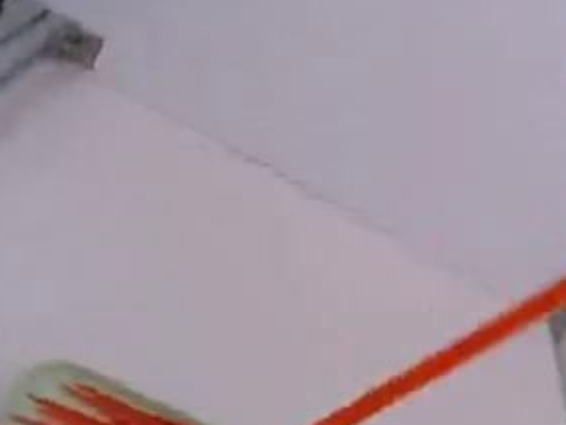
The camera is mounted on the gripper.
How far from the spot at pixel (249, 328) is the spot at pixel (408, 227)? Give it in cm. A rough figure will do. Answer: 31 cm
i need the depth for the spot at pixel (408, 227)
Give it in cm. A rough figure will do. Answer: 91 cm
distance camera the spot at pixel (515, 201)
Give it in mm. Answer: 877 mm
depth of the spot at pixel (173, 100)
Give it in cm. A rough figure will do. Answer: 88 cm
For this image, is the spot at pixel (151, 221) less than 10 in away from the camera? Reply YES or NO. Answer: NO
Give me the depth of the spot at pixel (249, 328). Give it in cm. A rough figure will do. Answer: 67 cm
